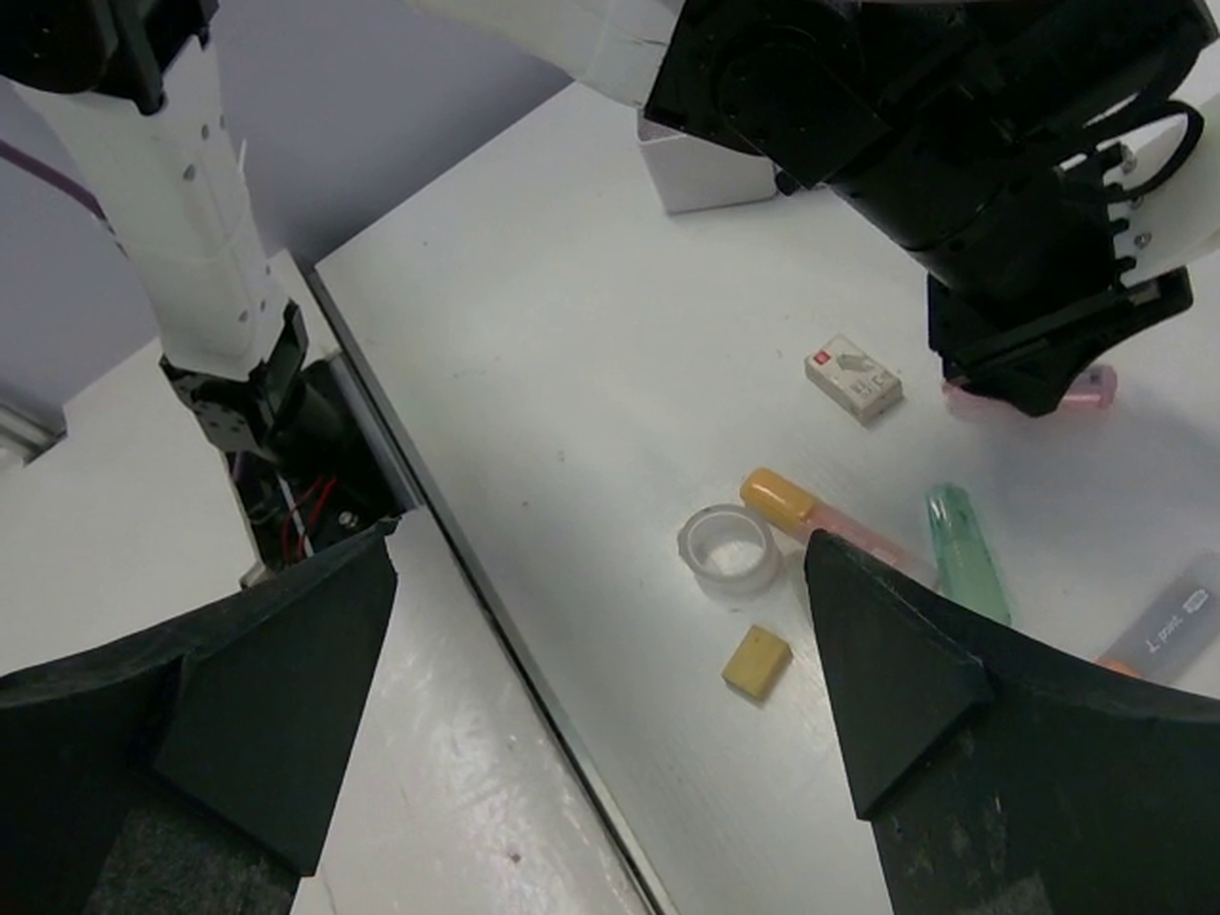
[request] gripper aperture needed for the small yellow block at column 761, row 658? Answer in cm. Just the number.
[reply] 2.5
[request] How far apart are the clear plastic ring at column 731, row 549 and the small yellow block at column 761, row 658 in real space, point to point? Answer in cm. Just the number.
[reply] 6.9
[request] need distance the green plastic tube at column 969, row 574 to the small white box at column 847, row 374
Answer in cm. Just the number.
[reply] 13.8
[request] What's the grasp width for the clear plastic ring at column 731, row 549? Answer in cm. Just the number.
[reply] 5.7
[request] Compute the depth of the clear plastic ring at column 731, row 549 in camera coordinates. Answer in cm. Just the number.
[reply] 42.9
